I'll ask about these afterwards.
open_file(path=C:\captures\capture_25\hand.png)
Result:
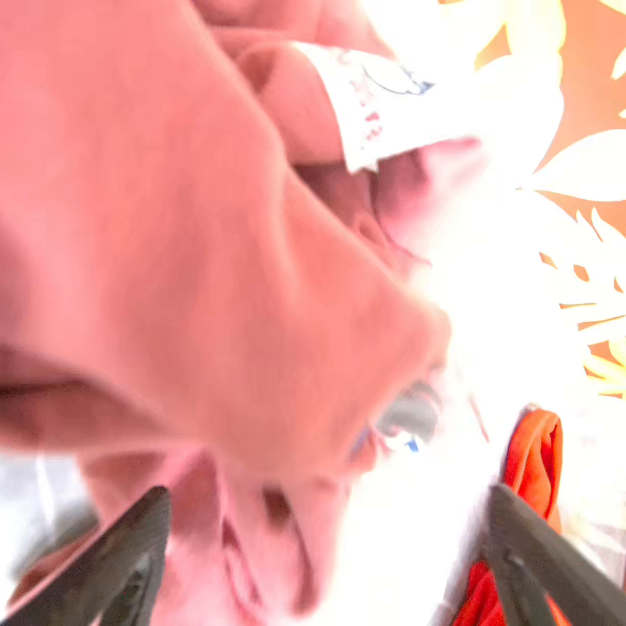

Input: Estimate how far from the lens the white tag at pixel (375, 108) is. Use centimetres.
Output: 7
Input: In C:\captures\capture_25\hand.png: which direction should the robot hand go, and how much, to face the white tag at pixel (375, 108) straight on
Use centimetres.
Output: 1 to the right; 9 up
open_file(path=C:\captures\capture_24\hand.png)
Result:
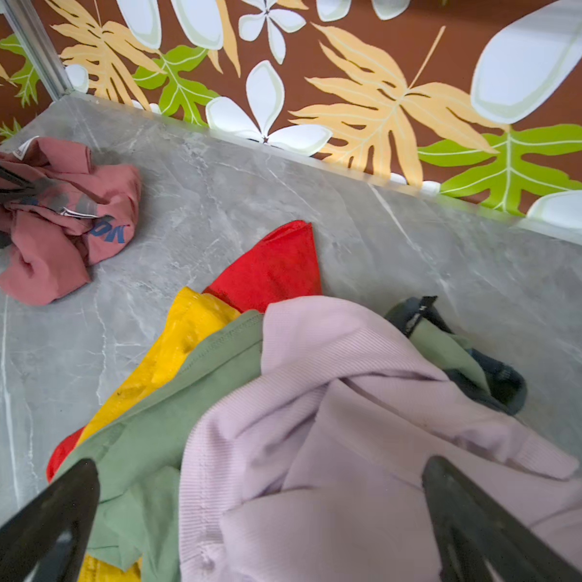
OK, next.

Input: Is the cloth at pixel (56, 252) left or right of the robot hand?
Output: left
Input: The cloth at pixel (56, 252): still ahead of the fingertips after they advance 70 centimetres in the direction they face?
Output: No.
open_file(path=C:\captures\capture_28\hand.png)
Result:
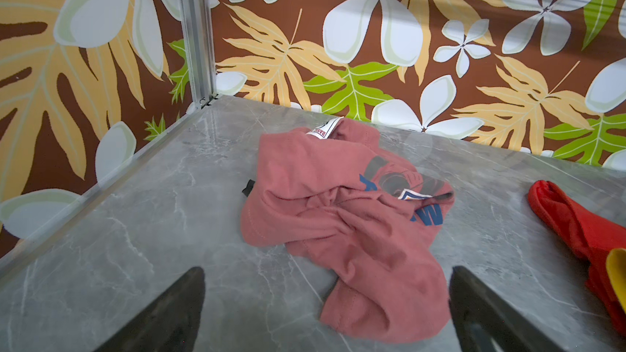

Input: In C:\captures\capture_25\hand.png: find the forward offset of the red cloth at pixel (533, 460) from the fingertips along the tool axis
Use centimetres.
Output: 15
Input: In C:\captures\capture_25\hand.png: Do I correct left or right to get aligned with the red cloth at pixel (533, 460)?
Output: right
